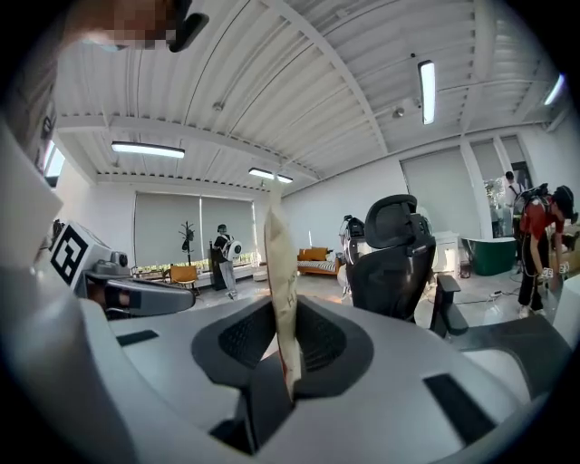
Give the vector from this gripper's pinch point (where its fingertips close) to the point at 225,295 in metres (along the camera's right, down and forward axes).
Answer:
(-1.419, 1.403, 2.590)

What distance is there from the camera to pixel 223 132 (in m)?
1.815

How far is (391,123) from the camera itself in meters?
1.729

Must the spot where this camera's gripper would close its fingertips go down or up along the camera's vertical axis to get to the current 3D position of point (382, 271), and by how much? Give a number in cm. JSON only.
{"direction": "down", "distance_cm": 8.8}

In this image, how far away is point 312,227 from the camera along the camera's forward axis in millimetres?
4173

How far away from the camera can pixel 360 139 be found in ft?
7.395

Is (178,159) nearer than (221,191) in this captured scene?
Yes

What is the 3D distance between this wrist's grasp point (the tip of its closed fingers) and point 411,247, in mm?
510

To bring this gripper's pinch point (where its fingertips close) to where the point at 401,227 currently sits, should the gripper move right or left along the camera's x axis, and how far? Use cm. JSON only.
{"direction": "right", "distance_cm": 41.5}

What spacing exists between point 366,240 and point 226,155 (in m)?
2.962

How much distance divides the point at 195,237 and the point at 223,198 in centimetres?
141.1

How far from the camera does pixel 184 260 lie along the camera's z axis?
3.023 metres

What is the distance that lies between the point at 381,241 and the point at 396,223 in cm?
10.5

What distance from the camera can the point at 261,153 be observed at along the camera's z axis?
2.397 m

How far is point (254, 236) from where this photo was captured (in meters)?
4.440

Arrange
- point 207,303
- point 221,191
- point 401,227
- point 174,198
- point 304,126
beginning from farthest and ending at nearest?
point 221,191 → point 174,198 → point 207,303 → point 304,126 → point 401,227

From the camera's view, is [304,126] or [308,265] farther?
[308,265]

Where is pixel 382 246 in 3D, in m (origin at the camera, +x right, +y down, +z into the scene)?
(0.309, 0.056, 0.400)

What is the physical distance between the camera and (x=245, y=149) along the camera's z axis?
215.9cm

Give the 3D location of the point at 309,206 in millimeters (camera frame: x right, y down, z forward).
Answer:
(622, -756, 4222)

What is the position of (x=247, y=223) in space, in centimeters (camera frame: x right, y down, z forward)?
(-136.3, -22.3, 434.5)

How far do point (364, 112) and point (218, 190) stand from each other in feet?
12.893

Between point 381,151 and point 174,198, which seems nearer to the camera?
point 381,151

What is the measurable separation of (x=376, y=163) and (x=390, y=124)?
110.9 centimetres

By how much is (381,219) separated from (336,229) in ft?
10.912

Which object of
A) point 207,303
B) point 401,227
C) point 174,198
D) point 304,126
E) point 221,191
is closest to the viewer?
point 401,227

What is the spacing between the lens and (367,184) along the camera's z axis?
299.6 cm
